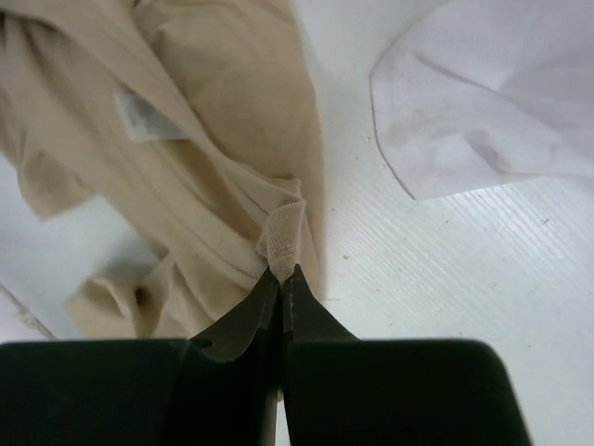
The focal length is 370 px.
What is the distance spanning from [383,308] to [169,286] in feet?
0.51

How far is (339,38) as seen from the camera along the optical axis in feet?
0.77

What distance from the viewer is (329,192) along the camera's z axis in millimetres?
255

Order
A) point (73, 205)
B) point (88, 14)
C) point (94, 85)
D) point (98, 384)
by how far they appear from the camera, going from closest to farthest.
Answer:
point (98, 384) → point (88, 14) → point (94, 85) → point (73, 205)

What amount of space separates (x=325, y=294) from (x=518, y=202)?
143 mm

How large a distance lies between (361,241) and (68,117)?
220 mm

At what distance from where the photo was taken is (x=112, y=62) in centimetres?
22.2

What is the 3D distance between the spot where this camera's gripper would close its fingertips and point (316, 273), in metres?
0.12

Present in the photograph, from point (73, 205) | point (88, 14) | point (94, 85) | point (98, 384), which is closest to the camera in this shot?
point (98, 384)

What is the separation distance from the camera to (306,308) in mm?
96

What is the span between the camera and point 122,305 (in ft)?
0.86

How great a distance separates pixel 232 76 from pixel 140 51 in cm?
5.6

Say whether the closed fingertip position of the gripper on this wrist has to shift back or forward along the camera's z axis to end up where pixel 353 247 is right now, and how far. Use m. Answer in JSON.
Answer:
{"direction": "forward", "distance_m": 0.111}

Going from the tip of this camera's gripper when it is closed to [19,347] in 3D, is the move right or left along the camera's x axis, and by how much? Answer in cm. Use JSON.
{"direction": "left", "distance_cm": 2.1}

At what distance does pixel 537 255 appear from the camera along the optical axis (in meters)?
0.24

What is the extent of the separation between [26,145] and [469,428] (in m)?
0.33

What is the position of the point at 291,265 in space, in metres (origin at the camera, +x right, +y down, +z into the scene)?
(-0.003, 0.015, 0.139)

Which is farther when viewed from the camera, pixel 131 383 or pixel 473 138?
pixel 473 138

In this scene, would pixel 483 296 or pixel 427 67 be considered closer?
pixel 427 67

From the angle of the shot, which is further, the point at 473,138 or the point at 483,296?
the point at 483,296

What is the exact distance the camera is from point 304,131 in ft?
0.80

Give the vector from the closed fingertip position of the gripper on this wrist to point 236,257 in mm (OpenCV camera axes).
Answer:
(-36, 2, 91)

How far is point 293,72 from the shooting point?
0.766ft

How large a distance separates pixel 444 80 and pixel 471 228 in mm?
96

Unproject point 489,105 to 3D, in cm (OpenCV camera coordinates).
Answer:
(11.5, -7.2, 21.9)

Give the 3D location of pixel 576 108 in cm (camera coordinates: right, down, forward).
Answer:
(15.0, -6.3, 19.5)

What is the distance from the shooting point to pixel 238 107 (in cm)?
23.6
